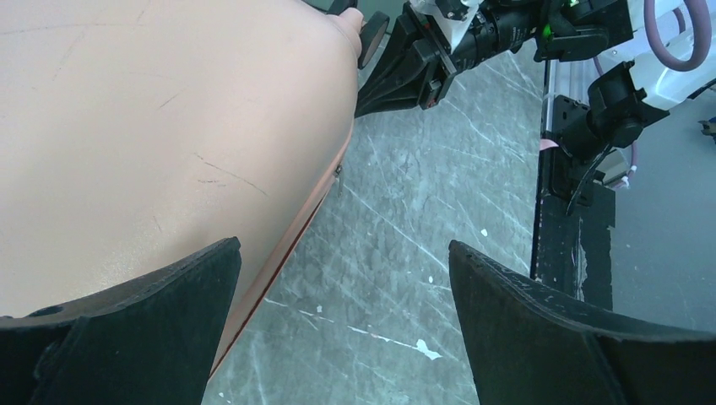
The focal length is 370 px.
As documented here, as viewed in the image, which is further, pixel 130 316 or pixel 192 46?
pixel 192 46

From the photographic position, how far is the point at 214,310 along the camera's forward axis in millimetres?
124

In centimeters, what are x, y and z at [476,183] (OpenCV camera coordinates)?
(17.2, -3.1, 52.3)

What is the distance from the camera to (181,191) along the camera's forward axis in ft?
0.62

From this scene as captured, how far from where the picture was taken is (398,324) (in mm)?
424

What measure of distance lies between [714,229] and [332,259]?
2.057 ft

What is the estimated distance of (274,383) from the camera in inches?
14.78

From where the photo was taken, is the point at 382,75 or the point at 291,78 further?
the point at 382,75

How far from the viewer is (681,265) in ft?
1.78

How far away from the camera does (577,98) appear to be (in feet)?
2.09

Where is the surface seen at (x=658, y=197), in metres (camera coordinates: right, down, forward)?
(0.489, -0.011, 0.585)

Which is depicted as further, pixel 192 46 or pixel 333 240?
pixel 333 240

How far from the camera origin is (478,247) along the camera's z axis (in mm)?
484

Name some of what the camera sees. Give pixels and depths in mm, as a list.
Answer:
- luggage [153,126]: 199 mm

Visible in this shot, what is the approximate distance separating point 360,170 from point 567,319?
0.43 metres

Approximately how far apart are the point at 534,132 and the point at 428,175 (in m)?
0.21

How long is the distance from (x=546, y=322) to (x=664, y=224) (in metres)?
0.66

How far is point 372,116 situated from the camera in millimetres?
531
